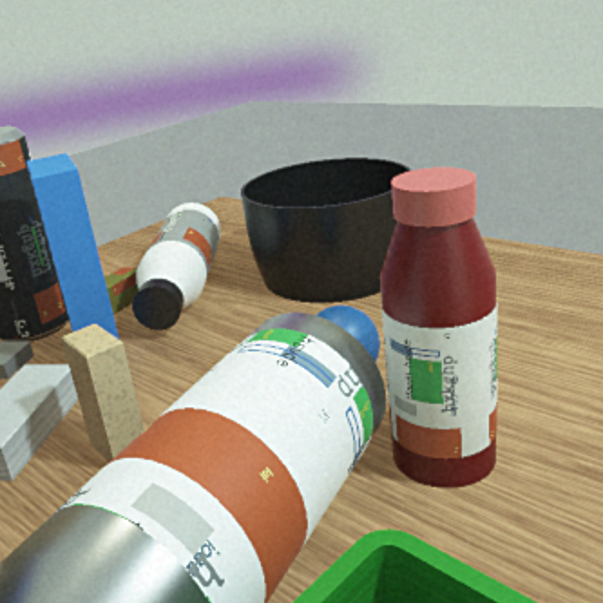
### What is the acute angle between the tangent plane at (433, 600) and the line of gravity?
0 deg

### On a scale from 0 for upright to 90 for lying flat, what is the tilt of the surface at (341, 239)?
2 deg

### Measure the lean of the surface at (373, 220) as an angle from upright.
1 deg

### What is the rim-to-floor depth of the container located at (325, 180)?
61 mm

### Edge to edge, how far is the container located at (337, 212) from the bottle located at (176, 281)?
30 mm

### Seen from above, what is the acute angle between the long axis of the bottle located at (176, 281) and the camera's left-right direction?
89 deg

